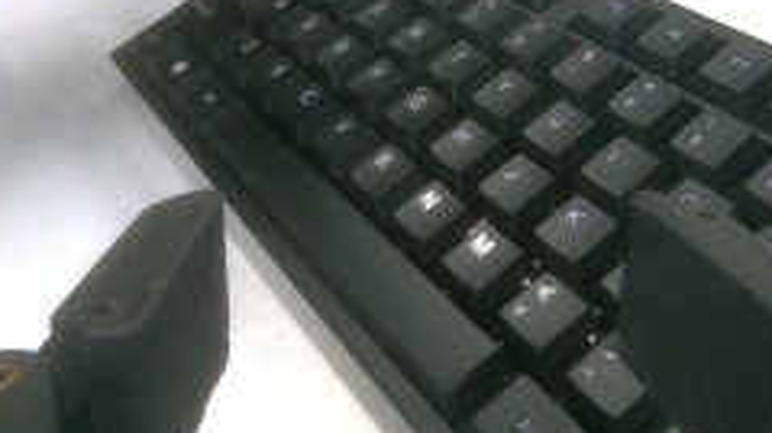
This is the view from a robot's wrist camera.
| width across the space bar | 1.7 centimeters |
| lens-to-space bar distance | 14.4 centimeters |
